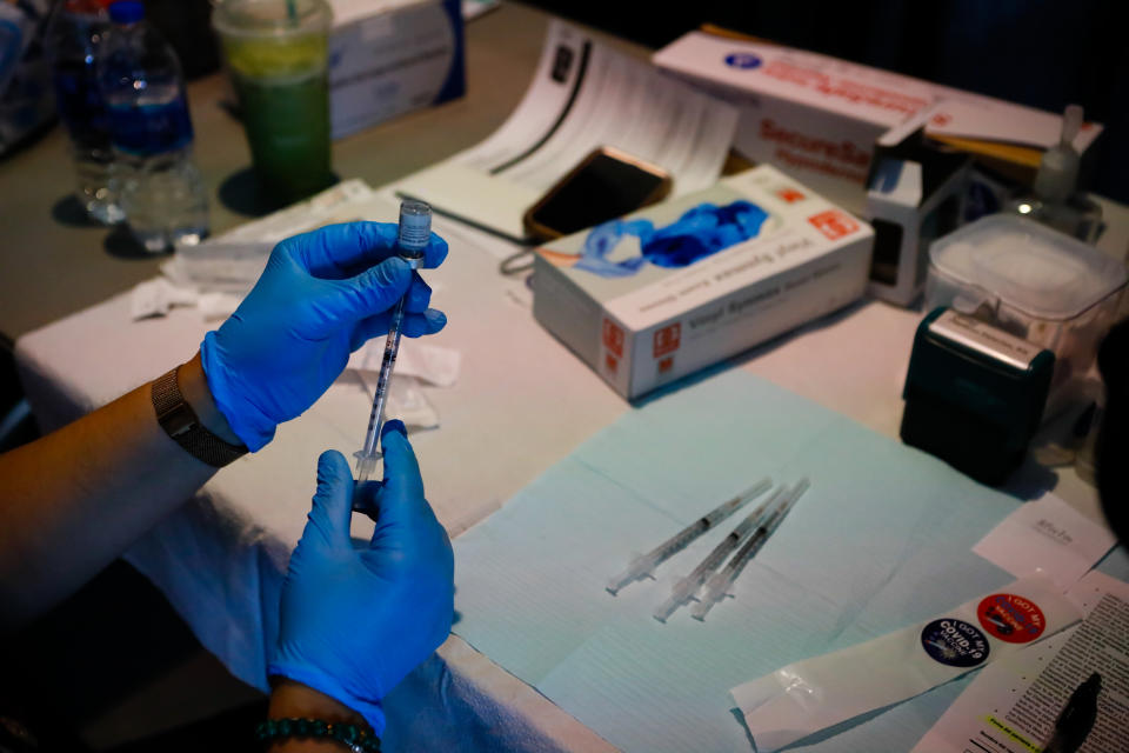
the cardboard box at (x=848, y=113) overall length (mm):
298
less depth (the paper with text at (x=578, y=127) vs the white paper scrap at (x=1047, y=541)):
white paper scrap
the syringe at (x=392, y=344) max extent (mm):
141
